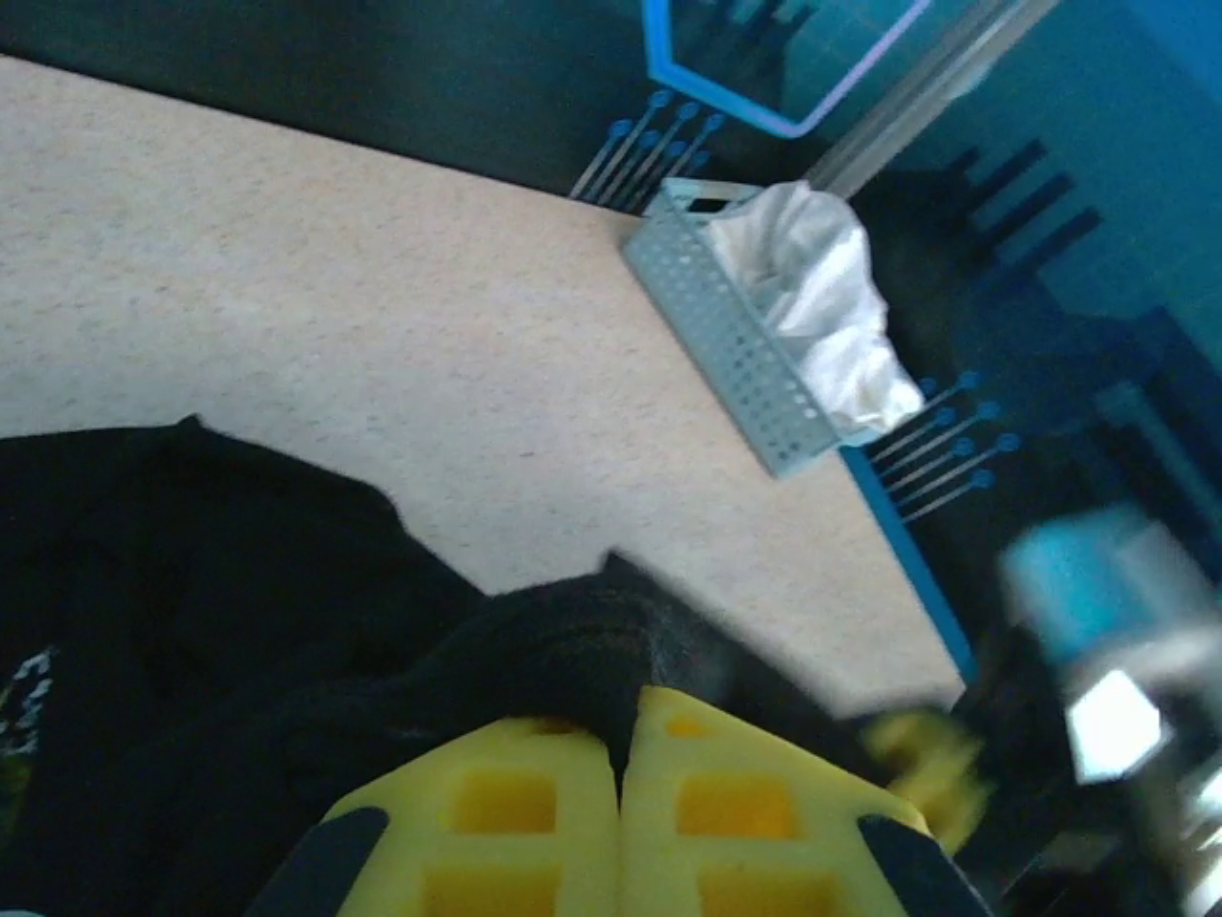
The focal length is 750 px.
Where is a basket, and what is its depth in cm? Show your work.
Location: (745, 363)
Opposite edges: (676, 178), (773, 474)
Size in the image = √((773 − 676)² + (474 − 178)²) = 311 px
True size ≈ 28.7 cm
Depth = focal length × true size ÷ size in the image = 750 × 28.7 ÷ 311 = 69.2 cm
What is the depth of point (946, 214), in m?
0.749
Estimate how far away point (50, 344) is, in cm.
35.9
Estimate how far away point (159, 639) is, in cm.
29.4
